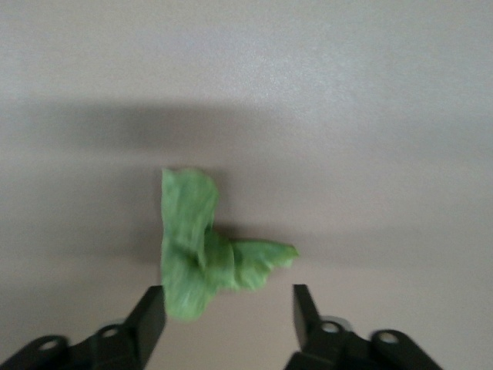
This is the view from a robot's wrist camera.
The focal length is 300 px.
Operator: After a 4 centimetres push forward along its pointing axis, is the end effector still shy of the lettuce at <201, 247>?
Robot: yes
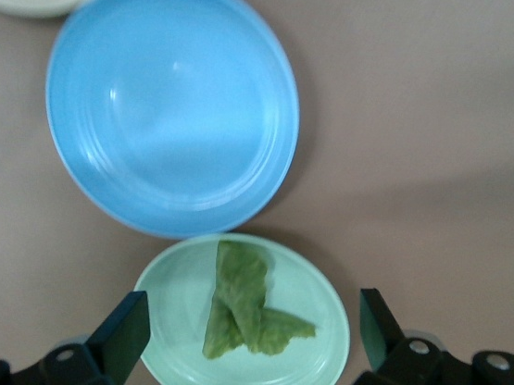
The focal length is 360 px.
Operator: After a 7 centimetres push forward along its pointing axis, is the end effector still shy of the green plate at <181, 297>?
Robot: yes
